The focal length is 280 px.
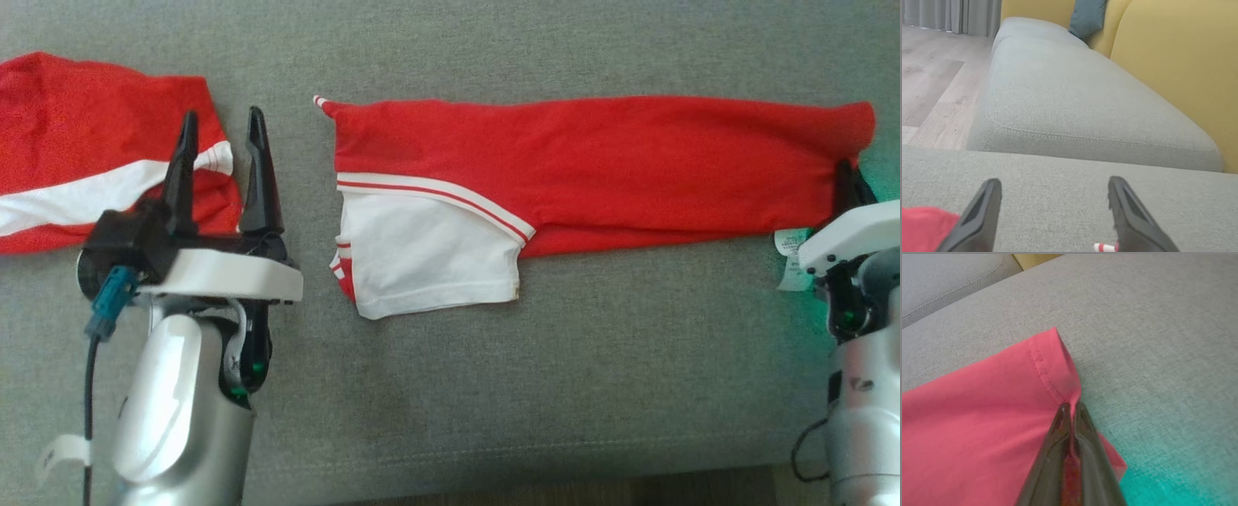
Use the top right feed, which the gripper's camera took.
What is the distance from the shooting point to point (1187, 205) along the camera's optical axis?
1.005ft

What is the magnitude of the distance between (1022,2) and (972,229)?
2763mm

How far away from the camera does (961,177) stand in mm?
281

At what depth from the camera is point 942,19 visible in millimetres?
3251

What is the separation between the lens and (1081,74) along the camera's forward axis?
0.835m

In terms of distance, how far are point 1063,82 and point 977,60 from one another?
71.53 inches

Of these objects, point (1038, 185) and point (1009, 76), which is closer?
point (1038, 185)

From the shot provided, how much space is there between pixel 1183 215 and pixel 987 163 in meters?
0.227

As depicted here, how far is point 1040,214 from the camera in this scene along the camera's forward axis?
0.243 m

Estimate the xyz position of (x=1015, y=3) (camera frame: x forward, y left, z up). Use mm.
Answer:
(2574, 491, 1083)

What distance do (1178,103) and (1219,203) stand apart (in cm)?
61.5

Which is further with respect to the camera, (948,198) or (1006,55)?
(1006,55)

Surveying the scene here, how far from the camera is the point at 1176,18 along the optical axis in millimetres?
1005

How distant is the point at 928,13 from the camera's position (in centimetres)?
318.9

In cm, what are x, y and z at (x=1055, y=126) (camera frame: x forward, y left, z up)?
(53.3, 2.7, -0.3)

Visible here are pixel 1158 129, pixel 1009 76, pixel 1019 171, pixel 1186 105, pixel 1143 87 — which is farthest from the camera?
pixel 1143 87

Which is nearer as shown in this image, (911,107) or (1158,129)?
(1158,129)

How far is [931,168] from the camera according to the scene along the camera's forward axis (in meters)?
0.288

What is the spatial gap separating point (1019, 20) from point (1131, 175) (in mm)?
2092

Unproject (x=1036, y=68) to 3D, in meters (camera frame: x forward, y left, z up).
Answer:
(0.812, 0.096, 0.164)

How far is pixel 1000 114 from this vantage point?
0.542 meters

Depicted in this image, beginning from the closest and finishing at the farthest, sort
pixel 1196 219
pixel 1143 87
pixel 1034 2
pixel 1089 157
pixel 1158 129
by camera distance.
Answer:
pixel 1196 219 → pixel 1089 157 → pixel 1158 129 → pixel 1143 87 → pixel 1034 2

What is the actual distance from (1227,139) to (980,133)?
576 mm
